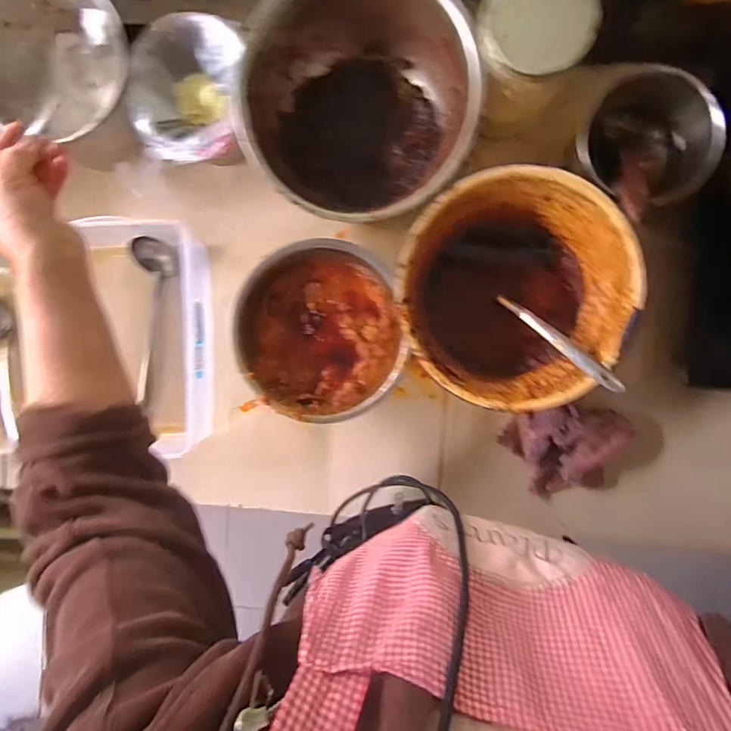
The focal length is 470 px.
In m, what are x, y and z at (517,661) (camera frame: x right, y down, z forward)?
(0.090, 0.175, 0.275)

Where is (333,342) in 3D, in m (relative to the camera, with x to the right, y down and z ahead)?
(-0.041, -0.029, 0.590)

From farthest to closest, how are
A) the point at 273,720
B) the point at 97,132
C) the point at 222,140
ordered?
1. the point at 97,132
2. the point at 222,140
3. the point at 273,720

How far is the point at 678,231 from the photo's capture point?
0.575 metres

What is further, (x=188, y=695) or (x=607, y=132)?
(x=607, y=132)

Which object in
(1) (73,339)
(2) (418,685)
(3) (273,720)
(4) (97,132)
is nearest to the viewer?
(3) (273,720)

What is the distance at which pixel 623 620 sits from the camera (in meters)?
0.301

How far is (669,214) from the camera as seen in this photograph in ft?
1.896

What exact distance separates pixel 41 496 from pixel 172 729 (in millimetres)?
218

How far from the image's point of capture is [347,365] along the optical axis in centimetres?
59.1

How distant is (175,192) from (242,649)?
0.550 m

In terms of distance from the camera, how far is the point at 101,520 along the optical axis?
13.20 inches

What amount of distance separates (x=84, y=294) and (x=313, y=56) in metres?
0.392

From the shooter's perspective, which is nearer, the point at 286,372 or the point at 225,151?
the point at 225,151

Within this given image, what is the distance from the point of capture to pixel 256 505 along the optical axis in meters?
0.641

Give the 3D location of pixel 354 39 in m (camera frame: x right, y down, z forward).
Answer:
(-0.013, -0.397, 0.566)

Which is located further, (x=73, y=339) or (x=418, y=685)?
(x=73, y=339)

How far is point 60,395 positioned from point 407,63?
533 millimetres

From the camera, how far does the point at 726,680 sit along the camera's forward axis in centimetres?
26.5

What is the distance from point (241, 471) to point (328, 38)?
1.827 feet

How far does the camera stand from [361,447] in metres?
0.632

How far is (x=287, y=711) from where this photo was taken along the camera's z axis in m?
0.215

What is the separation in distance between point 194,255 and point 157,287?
0.103m
